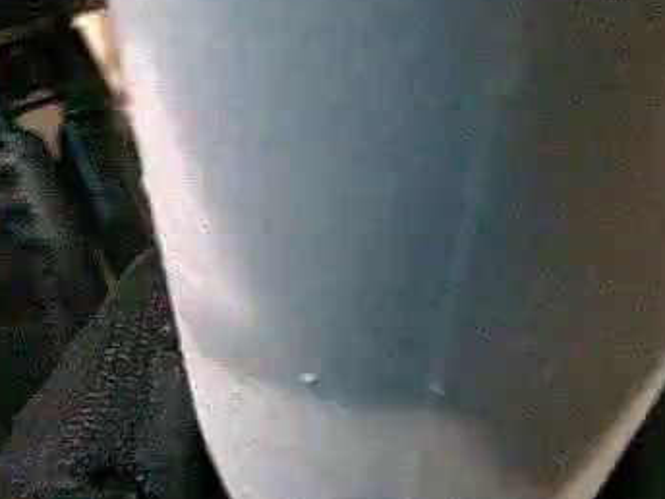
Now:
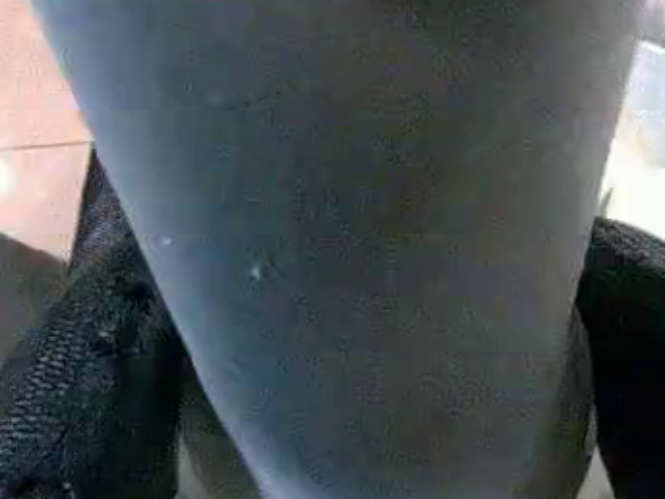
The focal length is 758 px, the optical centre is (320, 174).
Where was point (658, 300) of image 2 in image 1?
on the gripper
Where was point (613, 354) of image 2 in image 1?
on the gripper
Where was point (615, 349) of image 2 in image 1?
on the gripper
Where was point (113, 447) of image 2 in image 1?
on the gripper
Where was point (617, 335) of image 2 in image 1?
on the gripper
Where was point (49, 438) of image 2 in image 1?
on the gripper
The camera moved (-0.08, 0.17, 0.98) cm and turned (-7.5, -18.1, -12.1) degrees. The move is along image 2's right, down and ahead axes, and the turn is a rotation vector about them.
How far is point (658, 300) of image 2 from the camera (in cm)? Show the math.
Match in image 1: it moves with the camera, so can't triangulate
Estimated depth: about 7.8 cm
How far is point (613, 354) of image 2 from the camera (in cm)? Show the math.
Match in image 1: it moves with the camera, so can't triangulate
Estimated depth: about 8.3 cm
